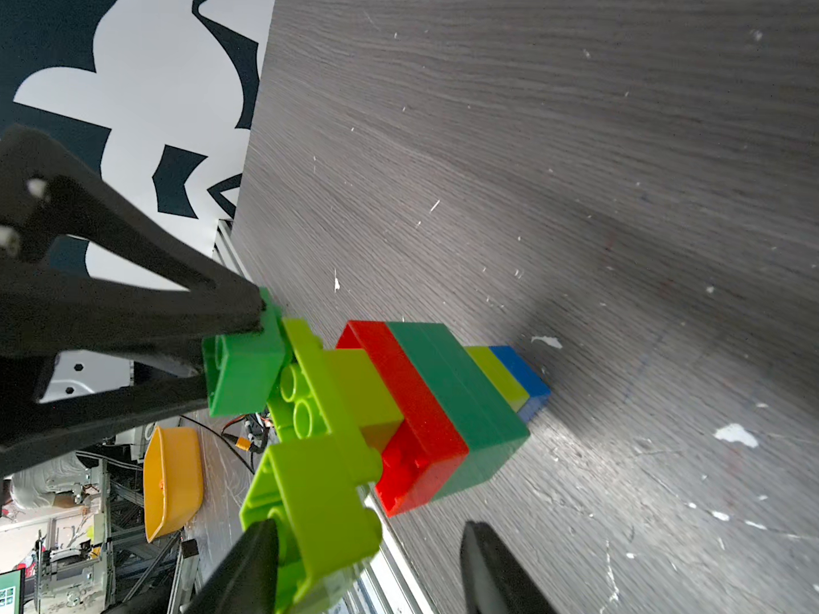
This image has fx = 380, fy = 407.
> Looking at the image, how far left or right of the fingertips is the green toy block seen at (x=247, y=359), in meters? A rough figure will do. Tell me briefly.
Looks like 0.04m left.
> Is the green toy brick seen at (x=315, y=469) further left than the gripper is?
Yes
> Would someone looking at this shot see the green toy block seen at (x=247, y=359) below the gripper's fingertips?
No.
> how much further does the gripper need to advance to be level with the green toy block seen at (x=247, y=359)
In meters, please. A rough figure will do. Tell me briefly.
About 0.04m along the axis.
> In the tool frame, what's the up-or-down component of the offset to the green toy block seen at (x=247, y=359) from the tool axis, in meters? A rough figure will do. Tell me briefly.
0.02m up.
